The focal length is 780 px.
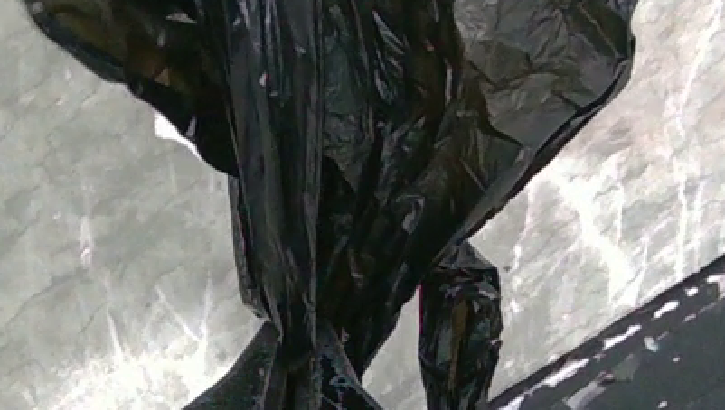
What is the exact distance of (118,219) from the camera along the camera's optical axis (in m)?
0.176

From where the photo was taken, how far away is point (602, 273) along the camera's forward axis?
0.775 feet

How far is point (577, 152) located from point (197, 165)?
10.7 cm

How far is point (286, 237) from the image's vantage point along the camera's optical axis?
0.364 feet

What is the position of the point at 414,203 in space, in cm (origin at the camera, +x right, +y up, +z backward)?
(0.8, 0.0, -12.0)

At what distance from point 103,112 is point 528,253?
0.122m

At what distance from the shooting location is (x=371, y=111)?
0.379 feet

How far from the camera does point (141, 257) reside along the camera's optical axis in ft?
0.591

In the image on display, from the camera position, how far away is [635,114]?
22.8 cm

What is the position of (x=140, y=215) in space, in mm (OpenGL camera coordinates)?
(-51, -3, -178)

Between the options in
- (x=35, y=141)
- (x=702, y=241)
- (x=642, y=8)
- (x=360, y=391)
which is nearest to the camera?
(x=360, y=391)

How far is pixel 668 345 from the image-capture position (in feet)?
0.828

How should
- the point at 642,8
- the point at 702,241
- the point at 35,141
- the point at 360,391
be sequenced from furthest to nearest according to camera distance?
the point at 702,241 > the point at 642,8 > the point at 35,141 > the point at 360,391

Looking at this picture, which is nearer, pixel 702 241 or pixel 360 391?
pixel 360 391

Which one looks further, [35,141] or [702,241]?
[702,241]

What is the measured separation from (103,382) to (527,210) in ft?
0.397

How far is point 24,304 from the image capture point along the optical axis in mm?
172

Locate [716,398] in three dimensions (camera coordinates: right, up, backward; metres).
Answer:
(0.121, -0.066, -0.267)

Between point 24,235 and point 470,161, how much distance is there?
0.106m

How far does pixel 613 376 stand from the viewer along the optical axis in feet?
0.808

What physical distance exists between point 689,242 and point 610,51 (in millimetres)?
152

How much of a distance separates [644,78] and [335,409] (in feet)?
0.550
